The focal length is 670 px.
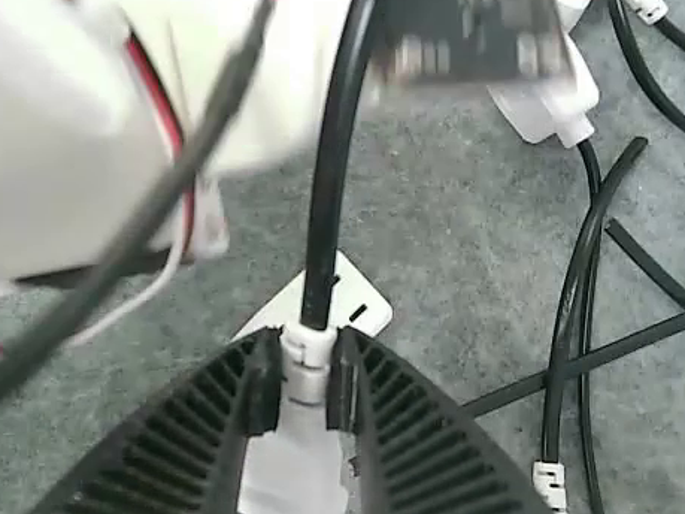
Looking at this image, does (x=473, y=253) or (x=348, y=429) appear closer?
(x=348, y=429)

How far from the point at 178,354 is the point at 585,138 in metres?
0.15

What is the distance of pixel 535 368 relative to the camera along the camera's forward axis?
22.6 centimetres

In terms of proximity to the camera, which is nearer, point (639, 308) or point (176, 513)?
point (176, 513)

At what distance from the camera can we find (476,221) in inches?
9.16

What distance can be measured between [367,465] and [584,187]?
0.564 ft

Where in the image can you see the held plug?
(294,480)

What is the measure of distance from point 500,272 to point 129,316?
0.409 ft

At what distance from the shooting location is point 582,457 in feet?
0.73

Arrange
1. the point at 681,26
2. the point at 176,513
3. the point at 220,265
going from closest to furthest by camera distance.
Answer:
1. the point at 176,513
2. the point at 220,265
3. the point at 681,26

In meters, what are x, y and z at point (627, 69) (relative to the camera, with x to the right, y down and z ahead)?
(0.105, -0.069, 0.245)

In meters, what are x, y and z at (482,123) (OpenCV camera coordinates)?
(0.050, -0.048, 0.238)

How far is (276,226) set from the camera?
22.8cm

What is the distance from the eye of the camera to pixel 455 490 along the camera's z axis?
8.9 centimetres

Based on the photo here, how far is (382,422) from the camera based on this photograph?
0.10 m

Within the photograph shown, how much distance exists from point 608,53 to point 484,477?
202 millimetres

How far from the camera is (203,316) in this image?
0.725ft

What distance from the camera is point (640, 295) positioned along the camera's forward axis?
233 mm
